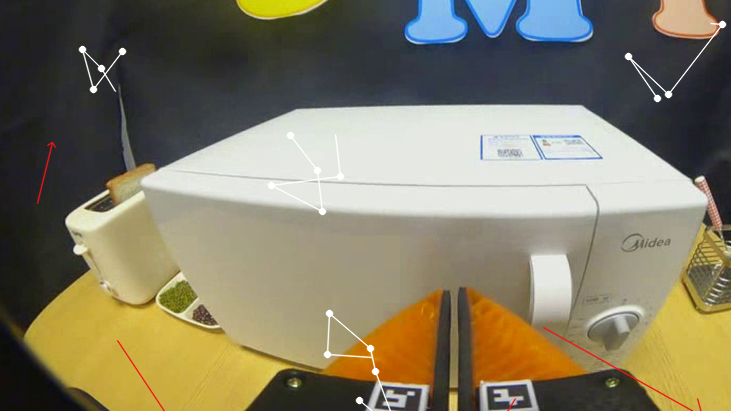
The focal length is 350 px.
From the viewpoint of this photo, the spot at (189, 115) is 0.761 metres away.
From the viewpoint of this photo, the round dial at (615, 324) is 0.164 metres away.
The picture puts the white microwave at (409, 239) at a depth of 0.168 metres.
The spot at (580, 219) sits 0.136 metres from the camera.
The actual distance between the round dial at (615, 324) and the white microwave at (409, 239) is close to 0.147 metres.
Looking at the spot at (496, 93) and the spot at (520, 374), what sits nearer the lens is the spot at (520, 374).
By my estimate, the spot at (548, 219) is 0.141 metres from the camera.
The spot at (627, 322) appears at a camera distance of 0.163 metres.
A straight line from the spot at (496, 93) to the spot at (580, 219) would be 0.479 metres long.
